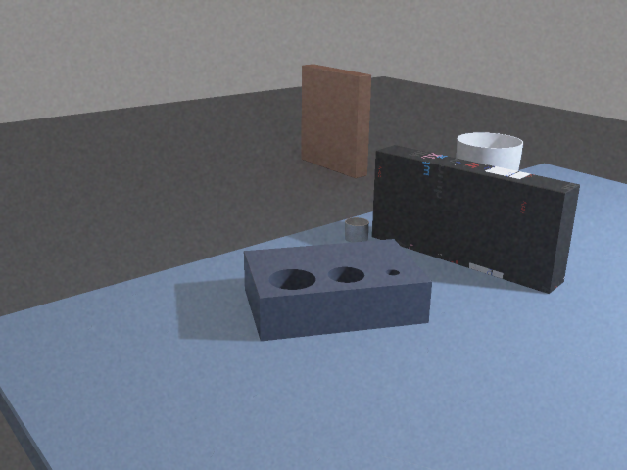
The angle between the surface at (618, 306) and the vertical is 90 deg.
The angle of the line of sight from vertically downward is 68 deg.
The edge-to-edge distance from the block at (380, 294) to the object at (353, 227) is 10.1 cm.
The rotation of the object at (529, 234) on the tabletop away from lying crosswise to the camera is 42 deg.
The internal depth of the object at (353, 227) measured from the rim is 1.7 cm.
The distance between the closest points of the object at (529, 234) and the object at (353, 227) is 0.5 cm.
